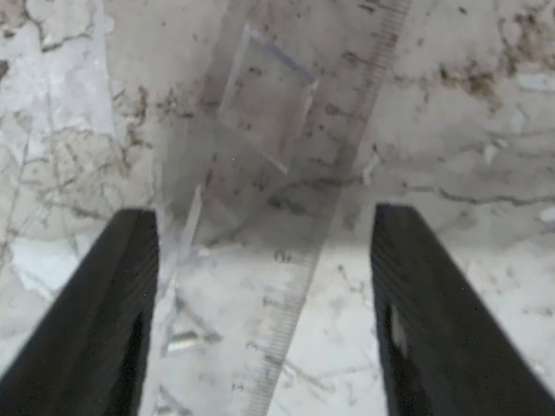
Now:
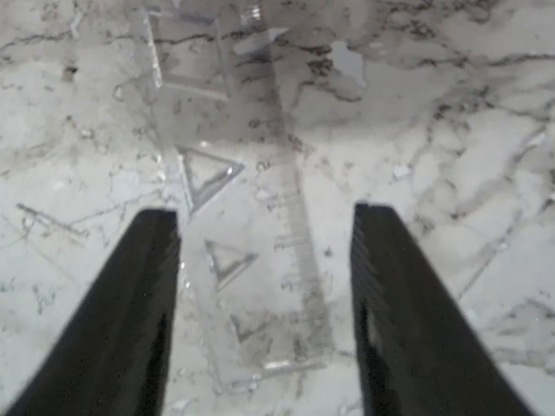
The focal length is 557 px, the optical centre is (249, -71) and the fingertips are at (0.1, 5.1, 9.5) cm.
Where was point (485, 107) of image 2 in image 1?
out of view
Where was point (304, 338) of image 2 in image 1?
out of view
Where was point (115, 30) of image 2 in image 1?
[413, 181]
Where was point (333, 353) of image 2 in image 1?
out of view
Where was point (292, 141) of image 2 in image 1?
out of view
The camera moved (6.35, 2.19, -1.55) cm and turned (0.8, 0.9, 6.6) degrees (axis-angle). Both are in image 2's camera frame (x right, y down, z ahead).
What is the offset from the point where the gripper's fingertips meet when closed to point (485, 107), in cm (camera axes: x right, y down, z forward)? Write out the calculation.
In image 1: out of view, so can't triangulate
Estimated depth ≈ 12.7 cm
Right of the camera ≈ 5.4 cm
Down from the camera ≈ 3.8 cm
From the fingertips = (right, down, depth) − fingertips = (5.4, 3.8, 12.7) − (0.1, 5.1, 9.5) = (5.3, -1.3, 3.2) cm
Between the fingers? no
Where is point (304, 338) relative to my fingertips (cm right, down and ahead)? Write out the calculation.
In image 1: out of view, so can't triangulate
Estimated depth ≈ 13.7 cm
Right of the camera ≈ 1.3 cm
Down from the camera ≈ 9.4 cm
From the fingertips = (right, down, depth) − fingertips = (1.3, 9.4, 13.7) − (0.1, 5.1, 9.5) = (1.2, 4.3, 4.2) cm
Between the fingers? no
